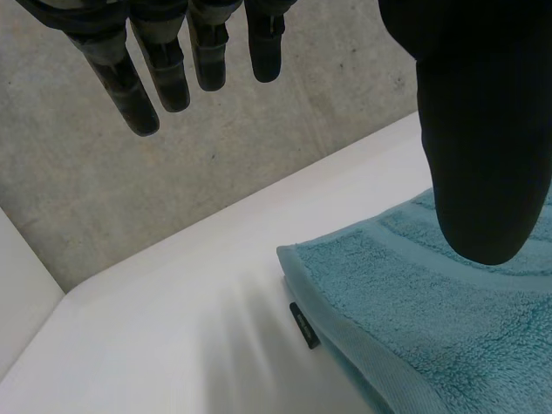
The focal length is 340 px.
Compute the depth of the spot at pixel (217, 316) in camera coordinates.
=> From where the picture was taken, the spot at pixel (217, 316) is about 31.8cm away.
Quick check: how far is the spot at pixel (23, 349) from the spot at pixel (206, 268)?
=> The estimated distance from the spot at pixel (206, 268) to the spot at pixel (23, 349) is 27.0cm.
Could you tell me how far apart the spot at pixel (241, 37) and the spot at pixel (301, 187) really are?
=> The straight-line distance between the spot at pixel (241, 37) and the spot at pixel (301, 187) is 29.8cm.
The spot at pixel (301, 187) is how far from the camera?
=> In camera coordinates, the spot at pixel (301, 187) has a depth of 59.1cm.
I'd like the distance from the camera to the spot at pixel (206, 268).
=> The depth of the spot at pixel (206, 268) is 43.2cm.
